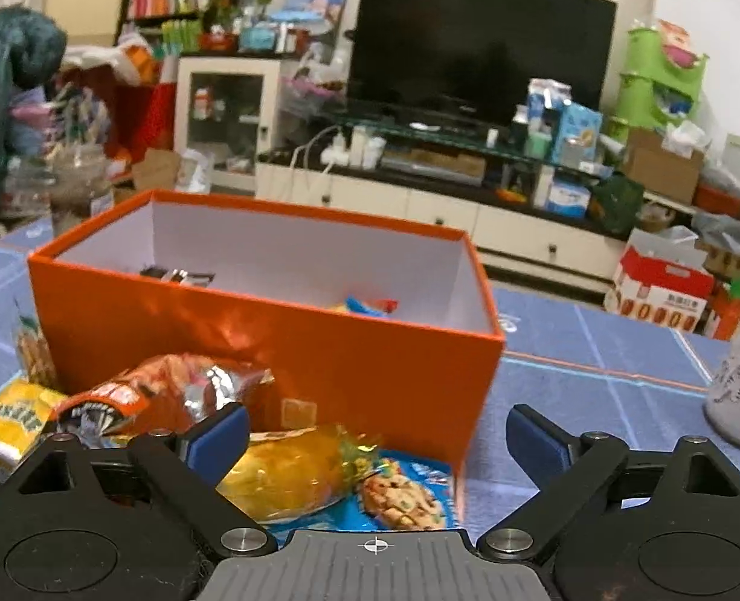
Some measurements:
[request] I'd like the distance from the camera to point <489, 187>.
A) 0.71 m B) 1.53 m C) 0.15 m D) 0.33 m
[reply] B
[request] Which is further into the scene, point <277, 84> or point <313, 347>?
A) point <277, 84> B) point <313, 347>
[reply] A
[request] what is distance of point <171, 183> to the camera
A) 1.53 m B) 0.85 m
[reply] A
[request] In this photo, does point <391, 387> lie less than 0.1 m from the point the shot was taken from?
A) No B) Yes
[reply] A
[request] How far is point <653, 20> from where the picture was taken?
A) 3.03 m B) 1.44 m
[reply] B
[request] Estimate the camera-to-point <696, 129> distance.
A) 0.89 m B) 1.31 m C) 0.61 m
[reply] B
